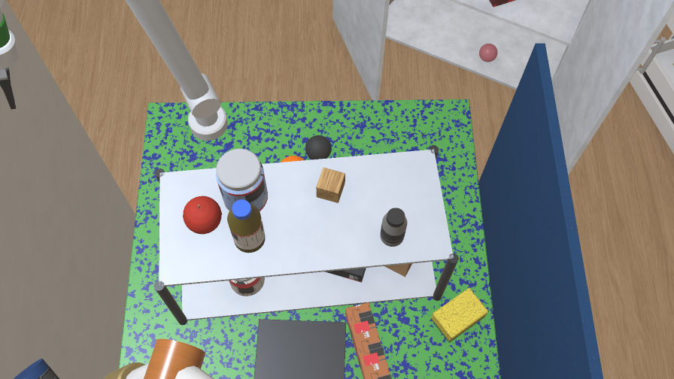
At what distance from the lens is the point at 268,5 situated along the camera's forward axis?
2790 mm

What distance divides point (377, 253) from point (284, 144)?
17.52 inches

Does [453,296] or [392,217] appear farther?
[453,296]

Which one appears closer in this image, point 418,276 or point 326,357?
point 326,357

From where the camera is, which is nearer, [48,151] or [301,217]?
[301,217]

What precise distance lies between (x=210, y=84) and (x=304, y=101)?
23.7cm

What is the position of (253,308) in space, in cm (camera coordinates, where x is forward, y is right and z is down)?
(143.6, -16.4, 23.5)

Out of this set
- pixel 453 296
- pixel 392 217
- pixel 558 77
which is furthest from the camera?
pixel 558 77

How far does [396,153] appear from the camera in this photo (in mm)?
1347

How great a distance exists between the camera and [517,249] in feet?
5.444

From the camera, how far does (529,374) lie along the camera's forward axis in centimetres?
156.7

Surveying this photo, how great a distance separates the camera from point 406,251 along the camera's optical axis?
1263 mm

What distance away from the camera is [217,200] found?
130.3cm

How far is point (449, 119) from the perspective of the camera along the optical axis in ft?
5.367

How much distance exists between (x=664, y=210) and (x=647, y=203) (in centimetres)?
5.9

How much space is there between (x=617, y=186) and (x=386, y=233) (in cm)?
151.6

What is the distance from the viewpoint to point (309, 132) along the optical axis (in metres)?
1.618

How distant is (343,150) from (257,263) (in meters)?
0.435

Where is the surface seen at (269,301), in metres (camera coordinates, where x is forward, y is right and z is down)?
(1.442, -0.133, 0.221)

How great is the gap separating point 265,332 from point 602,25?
1.302 metres

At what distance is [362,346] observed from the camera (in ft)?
4.495

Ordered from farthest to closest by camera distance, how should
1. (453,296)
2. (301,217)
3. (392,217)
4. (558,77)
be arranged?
1. (558,77)
2. (453,296)
3. (301,217)
4. (392,217)

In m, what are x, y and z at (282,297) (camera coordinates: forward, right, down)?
(1.446, -0.108, 0.214)
